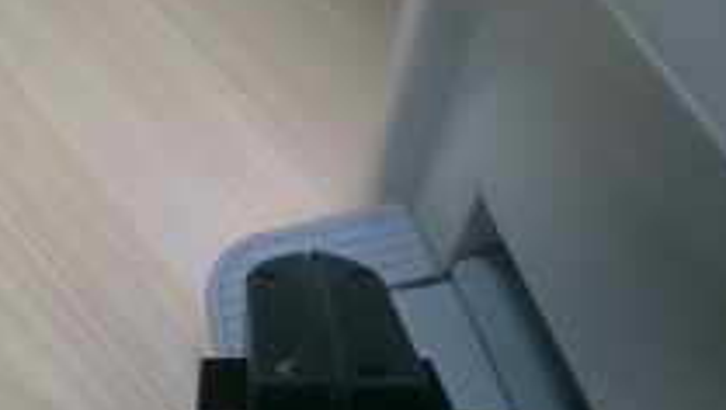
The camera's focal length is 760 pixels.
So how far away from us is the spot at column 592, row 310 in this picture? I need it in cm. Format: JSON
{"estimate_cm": 8.7}
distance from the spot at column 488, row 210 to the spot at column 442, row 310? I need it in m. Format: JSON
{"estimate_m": 0.016}
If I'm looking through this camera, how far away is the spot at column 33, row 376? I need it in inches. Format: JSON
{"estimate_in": 4.4}
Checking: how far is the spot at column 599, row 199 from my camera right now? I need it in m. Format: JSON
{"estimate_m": 0.085}
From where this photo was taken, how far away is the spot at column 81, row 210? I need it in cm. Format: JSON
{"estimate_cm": 13.6}
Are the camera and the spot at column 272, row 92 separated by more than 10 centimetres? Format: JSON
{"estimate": true}
